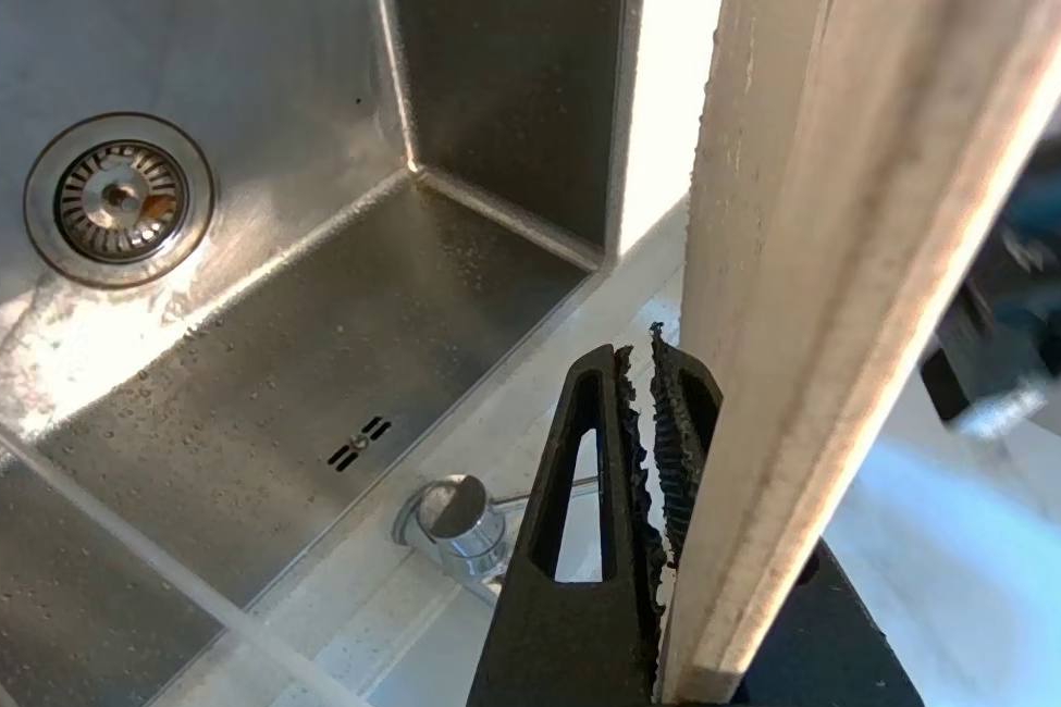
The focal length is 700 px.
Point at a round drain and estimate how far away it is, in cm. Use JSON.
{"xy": [119, 186], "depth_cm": 44.1}
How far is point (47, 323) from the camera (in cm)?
44.1
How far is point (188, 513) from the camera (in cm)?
45.2
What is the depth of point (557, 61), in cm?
48.9
